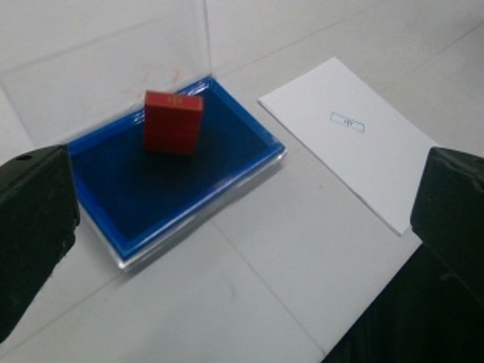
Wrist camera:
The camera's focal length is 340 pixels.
Question: Is the red block @ (173, 110) narrow enough to fit between gripper fingers opened all the way to 7.3 cm?
Answer: Yep.

Question: Is the red block @ (173, 110) down or up from the blue tray @ (146, 190) as it appears in the image?
Answer: up

Question: Would the blue tray @ (146, 190) have to shift to the right or to the left to be centred horizontally in the shot?
Answer: right

